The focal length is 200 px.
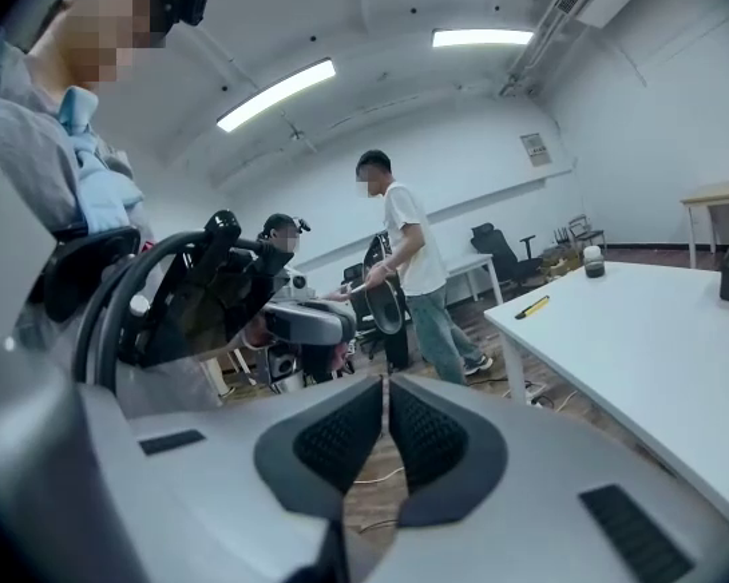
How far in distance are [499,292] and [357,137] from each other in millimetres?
2774

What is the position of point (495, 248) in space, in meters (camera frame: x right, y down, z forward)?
(1.648, -0.535, 2.211)

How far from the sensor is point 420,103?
2.121 metres

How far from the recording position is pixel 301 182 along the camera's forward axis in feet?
8.892

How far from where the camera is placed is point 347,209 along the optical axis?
2681 mm

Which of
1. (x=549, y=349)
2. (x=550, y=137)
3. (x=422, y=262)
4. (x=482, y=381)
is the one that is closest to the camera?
(x=549, y=349)

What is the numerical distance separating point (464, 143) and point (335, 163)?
1899mm

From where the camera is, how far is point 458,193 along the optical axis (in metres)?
2.404

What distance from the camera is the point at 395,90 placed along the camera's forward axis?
1.915 meters

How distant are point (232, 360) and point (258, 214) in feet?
9.566

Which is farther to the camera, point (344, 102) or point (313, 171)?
point (313, 171)

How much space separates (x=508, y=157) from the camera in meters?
2.155

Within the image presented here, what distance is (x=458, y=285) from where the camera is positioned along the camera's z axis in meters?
2.753

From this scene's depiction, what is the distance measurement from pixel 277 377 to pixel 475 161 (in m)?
3.257

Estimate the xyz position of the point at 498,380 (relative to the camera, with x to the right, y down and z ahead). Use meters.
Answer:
(0.914, 0.639, 1.187)

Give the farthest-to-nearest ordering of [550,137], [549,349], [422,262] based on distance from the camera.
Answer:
[550,137] → [422,262] → [549,349]

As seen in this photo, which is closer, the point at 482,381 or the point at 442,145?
the point at 482,381

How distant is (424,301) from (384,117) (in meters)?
2.853

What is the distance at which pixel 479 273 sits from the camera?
8.650ft

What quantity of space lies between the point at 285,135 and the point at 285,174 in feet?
1.883

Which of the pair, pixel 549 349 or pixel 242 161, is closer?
pixel 549 349

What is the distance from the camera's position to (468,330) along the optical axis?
2013mm

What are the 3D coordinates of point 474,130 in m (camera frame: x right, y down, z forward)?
(1.554, -2.337, 2.167)
